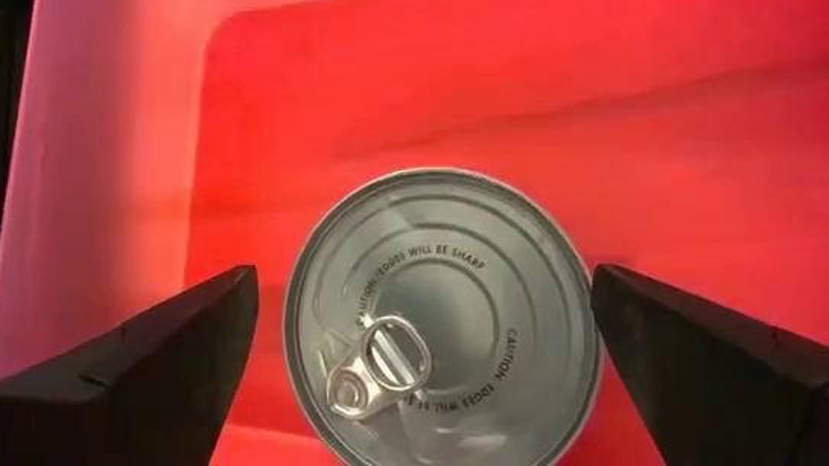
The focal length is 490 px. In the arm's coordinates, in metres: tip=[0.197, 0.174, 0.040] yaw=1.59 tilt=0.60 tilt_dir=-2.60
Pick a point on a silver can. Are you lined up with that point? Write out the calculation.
Silver can: pixel (443, 317)
Spot straight below the gripper: (443, 281)
Error right in the image ≈ 0.000 m
Error up in the image ≈ -0.009 m
Image right, in the arm's axes = (cos(yaw), sin(yaw)) = (cos(1.59), sin(1.59)) = (-0.019, 1.000)
Image up, in the arm's axes = (-sin(yaw), cos(yaw)) = (-1.000, -0.019)
Move = error right · image right + error up · image up = 0.000 · (-0.019, 1.000) + (-0.009) · (-1.000, -0.019) = (0.009, 0.000) m
New position = tip + move = (0.197, 0.174) + (0.009, 0.000) = (0.206, 0.174) m
Length of the move = √(0.009² + 0.000²) = 0.009 m
Lined up (within 0.02 m)? 0.009 < 0.02, so yes
